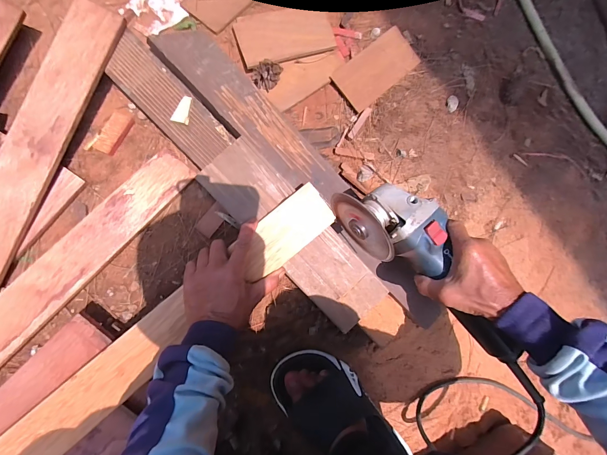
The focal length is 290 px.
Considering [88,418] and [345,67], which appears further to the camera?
[345,67]

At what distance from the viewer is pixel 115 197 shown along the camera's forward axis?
16.09 inches

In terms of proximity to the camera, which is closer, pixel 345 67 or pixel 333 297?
pixel 333 297

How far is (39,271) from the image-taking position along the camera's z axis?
37.7 cm

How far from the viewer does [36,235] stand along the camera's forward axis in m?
0.400

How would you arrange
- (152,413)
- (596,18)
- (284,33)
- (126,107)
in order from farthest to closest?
(596,18)
(284,33)
(126,107)
(152,413)

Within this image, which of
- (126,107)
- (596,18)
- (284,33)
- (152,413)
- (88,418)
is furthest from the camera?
(596,18)

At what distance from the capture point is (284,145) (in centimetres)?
42.5

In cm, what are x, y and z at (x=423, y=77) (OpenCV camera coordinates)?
(21.6, -26.8, 51.2)

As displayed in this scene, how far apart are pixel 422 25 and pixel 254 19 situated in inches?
12.13

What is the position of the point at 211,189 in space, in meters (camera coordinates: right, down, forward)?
(-0.127, -0.052, 0.394)

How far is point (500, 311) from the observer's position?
294mm

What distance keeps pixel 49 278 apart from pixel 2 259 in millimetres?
62

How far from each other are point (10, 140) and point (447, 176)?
0.653 meters

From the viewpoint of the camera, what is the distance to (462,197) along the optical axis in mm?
505

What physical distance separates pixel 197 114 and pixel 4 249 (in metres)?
0.306

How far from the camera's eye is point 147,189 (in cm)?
42.0

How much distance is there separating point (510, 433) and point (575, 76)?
675 millimetres

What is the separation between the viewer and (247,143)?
40.0 cm

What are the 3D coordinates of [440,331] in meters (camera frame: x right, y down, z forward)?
(0.228, 0.173, 0.477)

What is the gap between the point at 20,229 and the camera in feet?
1.237

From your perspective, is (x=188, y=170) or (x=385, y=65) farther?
(x=385, y=65)

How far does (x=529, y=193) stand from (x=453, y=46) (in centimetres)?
30.6
